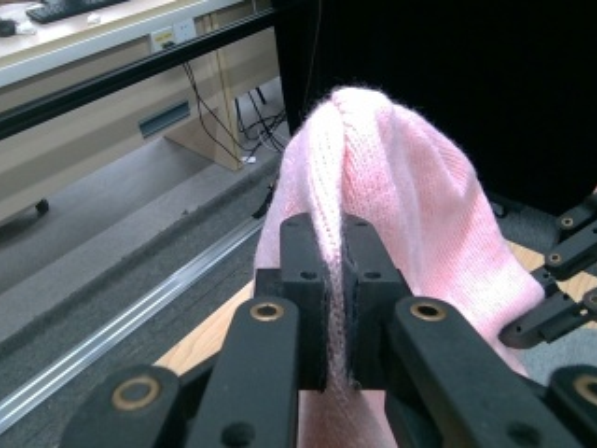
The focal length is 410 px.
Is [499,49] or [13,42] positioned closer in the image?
[13,42]

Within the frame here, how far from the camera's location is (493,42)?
1.188 metres

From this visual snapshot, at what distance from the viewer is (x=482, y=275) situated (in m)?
0.201

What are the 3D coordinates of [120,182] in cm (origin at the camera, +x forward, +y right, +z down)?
(180.3, -81.4, -19.1)

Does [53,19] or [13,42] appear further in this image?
[53,19]

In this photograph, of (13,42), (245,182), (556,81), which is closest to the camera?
(13,42)

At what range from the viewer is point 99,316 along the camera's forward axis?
126.7cm

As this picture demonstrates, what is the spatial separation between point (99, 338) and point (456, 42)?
142.2cm

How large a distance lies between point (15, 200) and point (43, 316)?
390 millimetres

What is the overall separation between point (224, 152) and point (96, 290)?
0.800 m

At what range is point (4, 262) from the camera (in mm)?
1463

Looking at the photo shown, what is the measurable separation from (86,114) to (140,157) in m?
0.744

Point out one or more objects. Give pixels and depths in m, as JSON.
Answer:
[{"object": "beige desk", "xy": [25, 64], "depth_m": 0.991}]

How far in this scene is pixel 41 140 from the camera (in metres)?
1.146

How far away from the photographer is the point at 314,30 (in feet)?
4.287

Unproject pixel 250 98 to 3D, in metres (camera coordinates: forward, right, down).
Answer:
(2.258, -0.270, -0.708)

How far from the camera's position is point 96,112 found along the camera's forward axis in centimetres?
123.5

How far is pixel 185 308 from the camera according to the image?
1284 mm
